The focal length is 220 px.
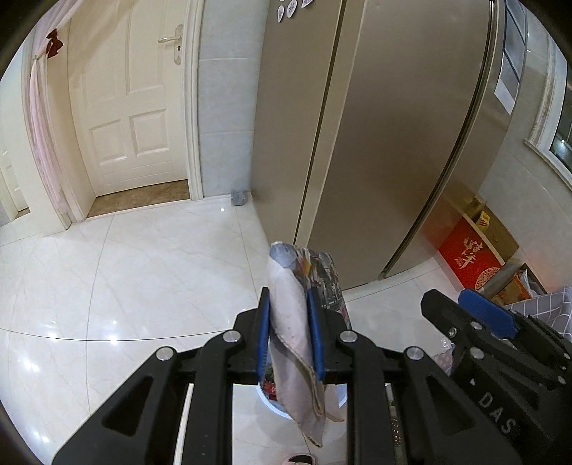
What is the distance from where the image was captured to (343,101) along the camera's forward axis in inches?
12.93

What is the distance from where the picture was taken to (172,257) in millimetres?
906

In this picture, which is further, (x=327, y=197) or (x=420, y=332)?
(x=420, y=332)

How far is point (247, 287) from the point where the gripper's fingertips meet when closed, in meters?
0.769

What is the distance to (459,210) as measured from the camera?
806 mm

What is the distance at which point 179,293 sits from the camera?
2.595 feet

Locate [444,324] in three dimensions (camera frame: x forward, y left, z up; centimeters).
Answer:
(8.3, -7.8, -4.3)

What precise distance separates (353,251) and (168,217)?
3.135 ft

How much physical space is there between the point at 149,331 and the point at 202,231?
553 mm

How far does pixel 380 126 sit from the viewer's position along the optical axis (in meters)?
0.375

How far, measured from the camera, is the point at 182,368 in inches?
2.53

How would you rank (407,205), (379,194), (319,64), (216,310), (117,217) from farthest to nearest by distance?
(117,217)
(216,310)
(407,205)
(379,194)
(319,64)

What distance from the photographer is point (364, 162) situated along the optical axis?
1.432 feet

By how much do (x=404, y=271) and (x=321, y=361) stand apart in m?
1.142

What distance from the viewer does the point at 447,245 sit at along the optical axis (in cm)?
109.9

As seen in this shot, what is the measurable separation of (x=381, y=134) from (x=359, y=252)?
1.337 feet

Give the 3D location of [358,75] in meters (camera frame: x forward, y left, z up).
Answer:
(0.287, -0.121, 0.281)

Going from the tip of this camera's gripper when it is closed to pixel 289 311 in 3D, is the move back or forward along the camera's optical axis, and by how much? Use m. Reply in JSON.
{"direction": "back", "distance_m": 0.034}

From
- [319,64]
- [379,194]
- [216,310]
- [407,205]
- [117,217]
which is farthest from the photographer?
[117,217]

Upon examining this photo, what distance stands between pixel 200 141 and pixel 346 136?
87.4 cm

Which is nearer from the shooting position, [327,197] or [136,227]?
[327,197]

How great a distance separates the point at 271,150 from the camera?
30.14 inches

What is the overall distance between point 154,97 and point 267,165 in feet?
2.721

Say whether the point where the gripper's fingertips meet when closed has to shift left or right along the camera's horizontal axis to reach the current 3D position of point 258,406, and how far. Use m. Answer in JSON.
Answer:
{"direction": "left", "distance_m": 0.092}

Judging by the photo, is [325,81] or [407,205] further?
[407,205]

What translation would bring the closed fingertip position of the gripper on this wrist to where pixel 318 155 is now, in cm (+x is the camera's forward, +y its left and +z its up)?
(31.8, -6.7, 21.5)

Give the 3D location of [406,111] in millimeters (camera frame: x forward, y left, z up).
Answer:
(357, -251, 267)
